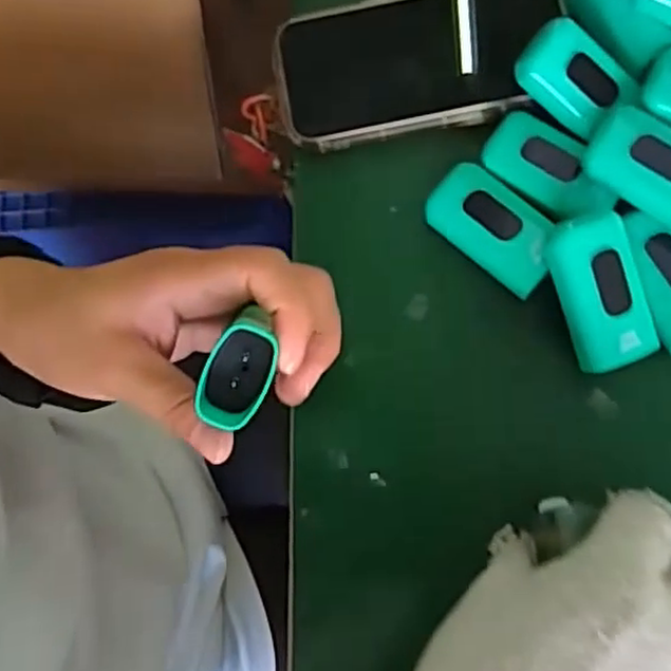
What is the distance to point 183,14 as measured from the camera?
1.336ft

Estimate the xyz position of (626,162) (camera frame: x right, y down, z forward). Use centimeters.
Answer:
(12.9, -7.7, 31.6)

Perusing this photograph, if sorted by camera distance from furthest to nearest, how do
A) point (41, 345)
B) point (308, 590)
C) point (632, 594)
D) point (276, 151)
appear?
point (276, 151), point (308, 590), point (41, 345), point (632, 594)

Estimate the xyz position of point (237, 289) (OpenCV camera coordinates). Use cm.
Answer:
(-3.5, -1.7, 25.8)

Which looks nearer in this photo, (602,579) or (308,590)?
(602,579)

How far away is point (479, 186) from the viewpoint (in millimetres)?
343

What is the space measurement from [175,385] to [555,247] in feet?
0.557

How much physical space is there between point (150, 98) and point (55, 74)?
5.8 cm

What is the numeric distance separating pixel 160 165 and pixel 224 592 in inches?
10.53

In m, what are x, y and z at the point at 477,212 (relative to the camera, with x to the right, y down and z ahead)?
(0.067, -0.058, 0.338)

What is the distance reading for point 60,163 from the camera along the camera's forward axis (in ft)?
1.543

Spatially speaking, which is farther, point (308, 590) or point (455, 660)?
point (308, 590)

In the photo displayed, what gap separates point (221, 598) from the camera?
1.430ft

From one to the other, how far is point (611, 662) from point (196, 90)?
0.369 meters

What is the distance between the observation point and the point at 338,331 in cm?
28.6

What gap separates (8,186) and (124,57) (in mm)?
118

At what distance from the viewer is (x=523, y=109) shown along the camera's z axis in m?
0.353

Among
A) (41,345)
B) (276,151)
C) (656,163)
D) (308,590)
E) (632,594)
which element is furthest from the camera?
(276,151)

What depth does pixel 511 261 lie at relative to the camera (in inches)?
13.11

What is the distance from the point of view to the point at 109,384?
27.2cm

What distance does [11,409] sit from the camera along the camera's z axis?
0.422m

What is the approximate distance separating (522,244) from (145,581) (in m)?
0.262
